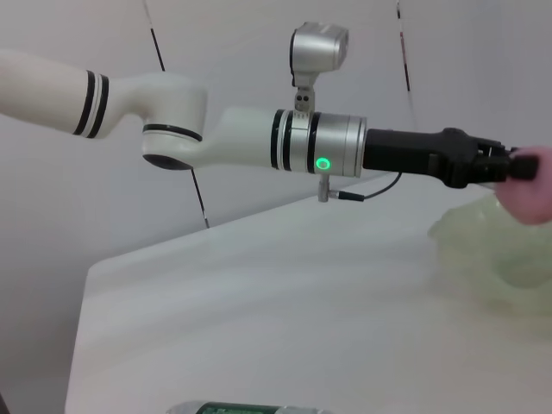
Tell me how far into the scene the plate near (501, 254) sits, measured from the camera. About 52.9 cm
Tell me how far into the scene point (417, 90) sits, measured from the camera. About 87.5 cm
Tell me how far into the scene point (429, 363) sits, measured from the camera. About 42.9 cm
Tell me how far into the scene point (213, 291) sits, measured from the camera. About 64.2 cm
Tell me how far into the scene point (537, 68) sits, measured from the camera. About 62.0 cm
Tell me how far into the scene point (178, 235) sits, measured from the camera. About 87.7 cm
